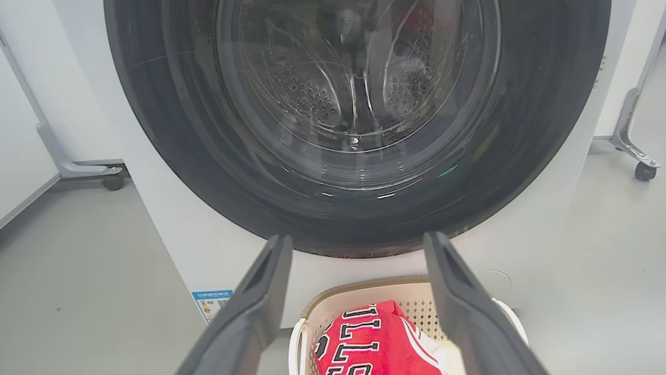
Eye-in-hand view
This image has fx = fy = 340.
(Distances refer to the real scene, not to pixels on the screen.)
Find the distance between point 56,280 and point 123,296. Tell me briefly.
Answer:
roughly 19.5 cm
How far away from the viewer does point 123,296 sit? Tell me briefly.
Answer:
Roughly 72.7 cm.
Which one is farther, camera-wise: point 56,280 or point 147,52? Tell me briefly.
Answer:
Probably point 56,280.
